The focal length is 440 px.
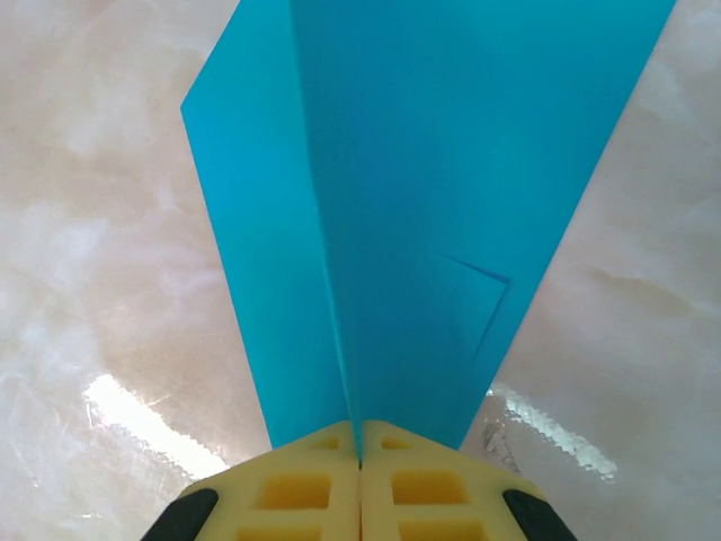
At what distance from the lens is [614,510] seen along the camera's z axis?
9.6cm

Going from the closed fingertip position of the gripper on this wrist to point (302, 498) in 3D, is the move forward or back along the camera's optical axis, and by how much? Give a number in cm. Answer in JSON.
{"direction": "back", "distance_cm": 2.2}

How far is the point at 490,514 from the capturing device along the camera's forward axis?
0.058 meters

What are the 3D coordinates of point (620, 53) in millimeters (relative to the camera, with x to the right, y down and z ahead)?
(60, -51, 101)

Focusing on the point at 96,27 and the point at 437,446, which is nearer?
the point at 437,446

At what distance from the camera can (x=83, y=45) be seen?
11.0cm

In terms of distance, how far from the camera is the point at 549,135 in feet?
0.328

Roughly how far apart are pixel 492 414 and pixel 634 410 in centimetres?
3.1

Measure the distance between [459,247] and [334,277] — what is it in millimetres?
29

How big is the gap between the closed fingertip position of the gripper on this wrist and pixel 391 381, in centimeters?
1.5

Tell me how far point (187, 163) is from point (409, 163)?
53mm

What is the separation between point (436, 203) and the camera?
10.1 centimetres

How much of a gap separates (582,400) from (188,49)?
0.125 meters

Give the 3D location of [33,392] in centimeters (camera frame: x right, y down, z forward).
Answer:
(-7.9, 2.8, 10.5)

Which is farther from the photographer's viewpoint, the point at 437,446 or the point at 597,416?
the point at 597,416

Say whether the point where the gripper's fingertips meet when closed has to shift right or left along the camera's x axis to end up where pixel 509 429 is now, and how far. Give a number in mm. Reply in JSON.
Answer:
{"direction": "right", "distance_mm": 33}

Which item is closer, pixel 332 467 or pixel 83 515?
pixel 332 467

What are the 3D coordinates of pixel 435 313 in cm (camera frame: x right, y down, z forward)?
(1.7, 0.9, 10.0)

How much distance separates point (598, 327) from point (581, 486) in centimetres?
3.5

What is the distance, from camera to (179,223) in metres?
0.106

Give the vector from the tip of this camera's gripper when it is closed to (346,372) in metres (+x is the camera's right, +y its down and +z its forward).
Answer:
(-0.004, -0.013, 0.007)

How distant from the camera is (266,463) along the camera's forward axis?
2.83 inches

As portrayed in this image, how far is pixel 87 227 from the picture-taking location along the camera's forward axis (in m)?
0.107

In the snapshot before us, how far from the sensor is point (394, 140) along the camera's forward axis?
10.3 cm
